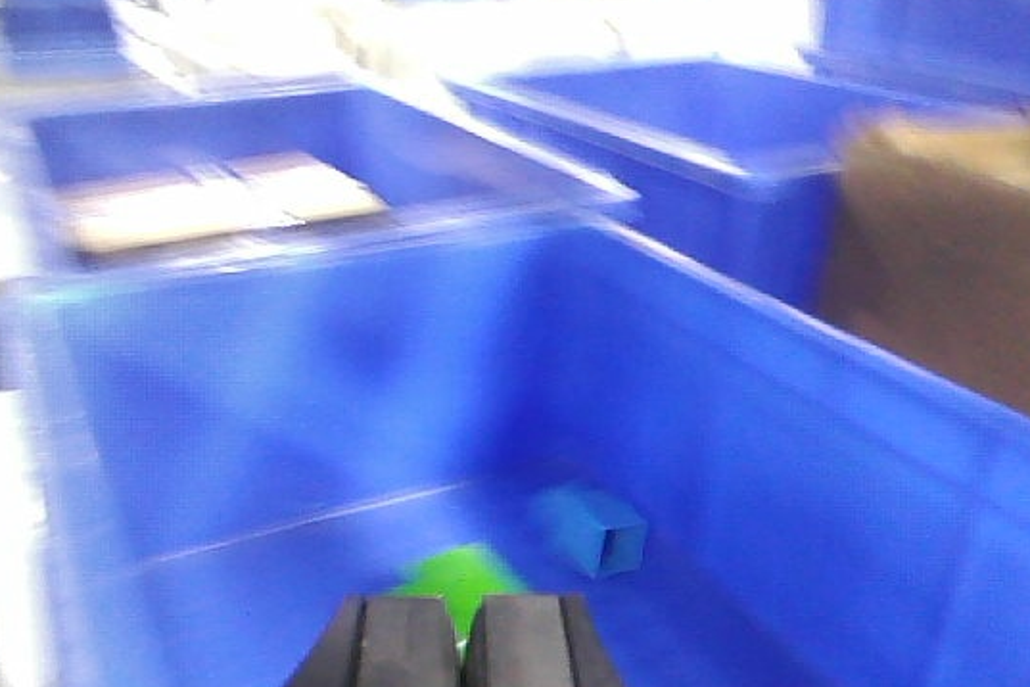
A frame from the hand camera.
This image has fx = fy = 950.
Input: Judging by the image, how wide do you think the block is in millimeters? Roughly is fine. Digits only.
Output: 48
Input: Calculate the distance from the blue bin to the block. In millimeters, please. Roughly is fine. Digits only.
Output: 108
